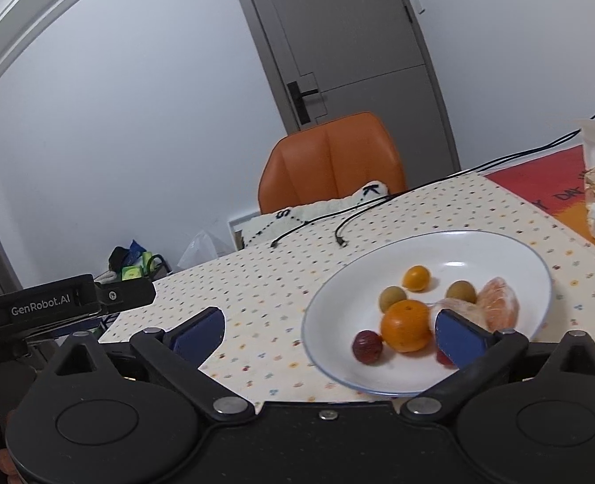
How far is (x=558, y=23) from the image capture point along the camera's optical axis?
1.710ft

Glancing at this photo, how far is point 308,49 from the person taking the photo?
1523mm

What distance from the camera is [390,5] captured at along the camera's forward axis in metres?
1.402

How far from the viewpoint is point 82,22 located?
4.722 ft

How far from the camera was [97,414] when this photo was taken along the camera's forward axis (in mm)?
49

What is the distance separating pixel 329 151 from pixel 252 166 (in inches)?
34.07

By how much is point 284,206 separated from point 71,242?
186.2cm

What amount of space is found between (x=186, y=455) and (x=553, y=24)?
1.069m

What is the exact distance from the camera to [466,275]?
0.921 ft

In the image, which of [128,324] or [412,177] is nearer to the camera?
[128,324]

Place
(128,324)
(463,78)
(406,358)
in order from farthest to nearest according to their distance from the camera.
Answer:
1. (463,78)
2. (128,324)
3. (406,358)

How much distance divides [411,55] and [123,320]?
1.759 m

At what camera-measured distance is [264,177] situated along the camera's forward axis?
1.046m

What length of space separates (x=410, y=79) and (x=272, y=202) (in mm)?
1136

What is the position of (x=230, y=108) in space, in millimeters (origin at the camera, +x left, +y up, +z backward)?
(375, 715, -1661)

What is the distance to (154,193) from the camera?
184.3 cm

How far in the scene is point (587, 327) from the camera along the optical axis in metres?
0.169

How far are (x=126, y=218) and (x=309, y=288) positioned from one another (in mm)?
1876

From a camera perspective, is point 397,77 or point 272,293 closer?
point 272,293

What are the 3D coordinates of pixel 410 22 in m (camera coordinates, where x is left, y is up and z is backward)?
(-0.585, 1.191, -1.428)

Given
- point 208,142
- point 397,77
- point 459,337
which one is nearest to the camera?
point 459,337

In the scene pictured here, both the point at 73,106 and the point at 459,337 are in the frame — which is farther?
the point at 73,106

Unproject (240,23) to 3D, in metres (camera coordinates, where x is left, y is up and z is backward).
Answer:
(0.337, 1.164, -1.484)
